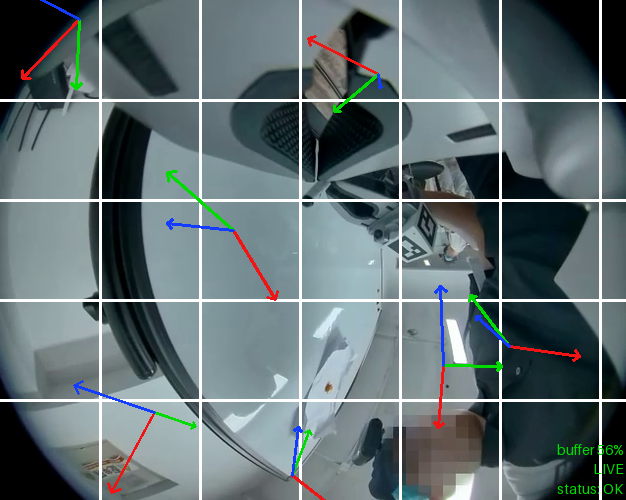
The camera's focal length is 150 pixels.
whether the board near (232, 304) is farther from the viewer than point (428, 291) no
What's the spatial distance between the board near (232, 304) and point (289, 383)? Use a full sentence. The distance from the board near (232, 304) to point (289, 383) is 7.4 in.
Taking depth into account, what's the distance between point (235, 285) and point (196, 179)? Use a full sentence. Point (235, 285) and point (196, 179) sit about 4.6 in from each other.
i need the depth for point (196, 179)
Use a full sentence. The z-distance from the camera to point (196, 179) is 4.4 in.
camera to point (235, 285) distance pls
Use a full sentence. From the viewpoint of this photo, point (235, 285) is 5.9 in away.
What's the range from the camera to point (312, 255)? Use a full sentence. Seen from the camera, point (312, 255) lies at a depth of 10.8 in.
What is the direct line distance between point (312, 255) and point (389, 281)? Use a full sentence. The estimated distance from point (389, 281) to point (312, 255) is 155.5 in.
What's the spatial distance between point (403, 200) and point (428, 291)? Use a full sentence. As the crow flies, point (403, 200) to point (428, 291) is 163.1 in.
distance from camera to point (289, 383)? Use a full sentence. The depth of point (289, 383) is 8.0 in.
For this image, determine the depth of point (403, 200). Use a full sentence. Point (403, 200) is at a depth of 7.5 in.
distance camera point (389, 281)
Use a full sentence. The camera sees point (389, 281) at a depth of 141.5 in.
